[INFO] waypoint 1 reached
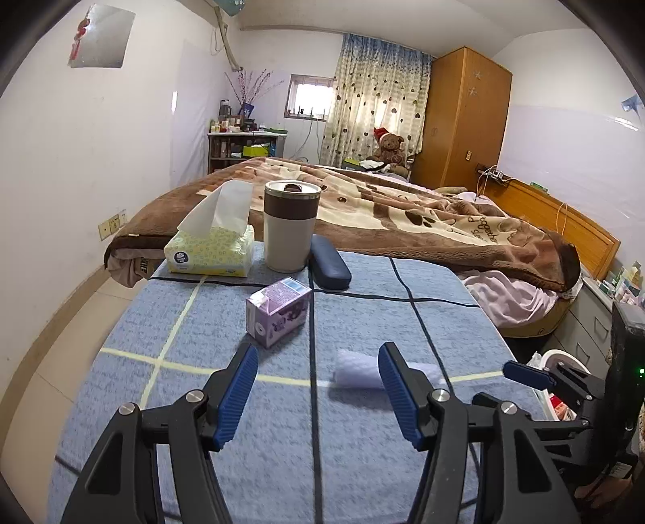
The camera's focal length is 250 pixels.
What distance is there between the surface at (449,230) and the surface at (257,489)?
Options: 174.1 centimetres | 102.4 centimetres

102.4 centimetres

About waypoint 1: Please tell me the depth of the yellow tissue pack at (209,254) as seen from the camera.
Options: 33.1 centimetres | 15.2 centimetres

33.1 centimetres

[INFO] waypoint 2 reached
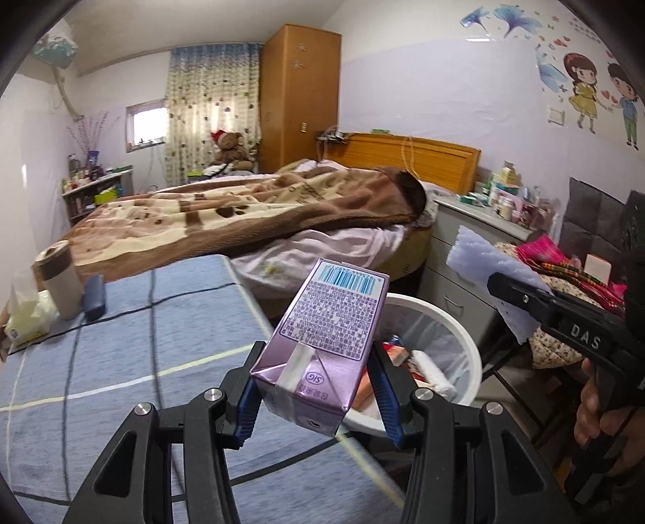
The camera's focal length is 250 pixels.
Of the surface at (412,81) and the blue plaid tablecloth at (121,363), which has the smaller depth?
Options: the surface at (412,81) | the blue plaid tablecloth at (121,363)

the blue plaid tablecloth at (121,363)

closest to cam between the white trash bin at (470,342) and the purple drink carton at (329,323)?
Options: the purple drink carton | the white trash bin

the purple drink carton

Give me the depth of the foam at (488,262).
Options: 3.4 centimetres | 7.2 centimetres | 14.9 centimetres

14.9 centimetres

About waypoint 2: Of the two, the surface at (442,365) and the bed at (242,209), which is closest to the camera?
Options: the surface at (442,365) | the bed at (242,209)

the surface at (442,365)

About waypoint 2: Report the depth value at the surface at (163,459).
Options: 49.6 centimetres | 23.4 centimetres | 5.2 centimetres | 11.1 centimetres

5.2 centimetres

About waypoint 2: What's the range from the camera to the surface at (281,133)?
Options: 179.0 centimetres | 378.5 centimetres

179.0 centimetres

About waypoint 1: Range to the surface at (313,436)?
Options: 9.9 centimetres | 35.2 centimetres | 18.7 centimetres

18.7 centimetres

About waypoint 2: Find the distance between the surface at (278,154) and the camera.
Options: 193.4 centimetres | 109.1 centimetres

193.4 centimetres

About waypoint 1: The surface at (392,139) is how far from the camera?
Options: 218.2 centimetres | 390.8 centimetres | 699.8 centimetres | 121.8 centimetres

218.2 centimetres

